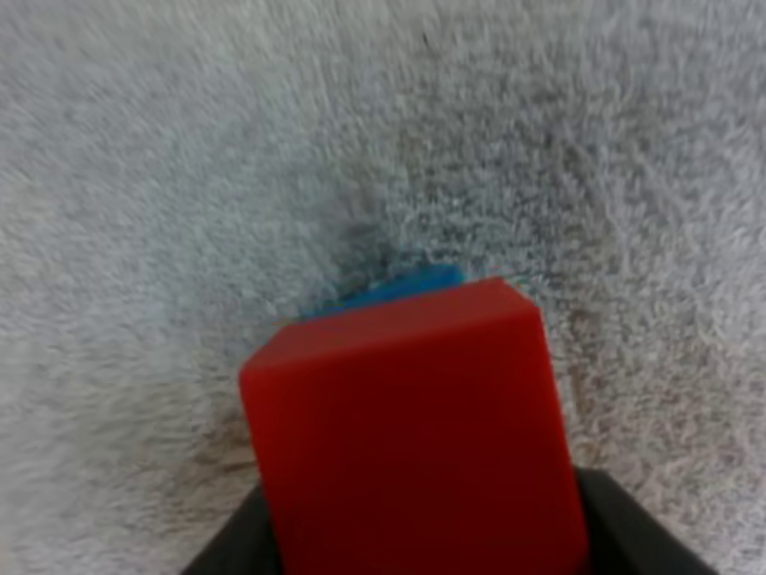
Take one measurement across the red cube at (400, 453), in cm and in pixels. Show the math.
Physical size ≈ 3.7 cm
Edge pixels: (263, 482), (563, 419)
Size in the image = √((563 - 263)² + (482 - 419)²) = 307 px
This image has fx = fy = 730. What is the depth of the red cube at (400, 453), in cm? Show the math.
Distance = focal length · physical size / size in the image = 730 · 3.7 / 307 = 8.8 cm
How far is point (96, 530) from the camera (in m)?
0.153
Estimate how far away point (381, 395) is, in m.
0.086
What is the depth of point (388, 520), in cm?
8.7
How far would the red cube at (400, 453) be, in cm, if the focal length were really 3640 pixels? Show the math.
Distance = focal length · physical size / size in the image = 3640 · 3.7 / 307 = 43.9 cm
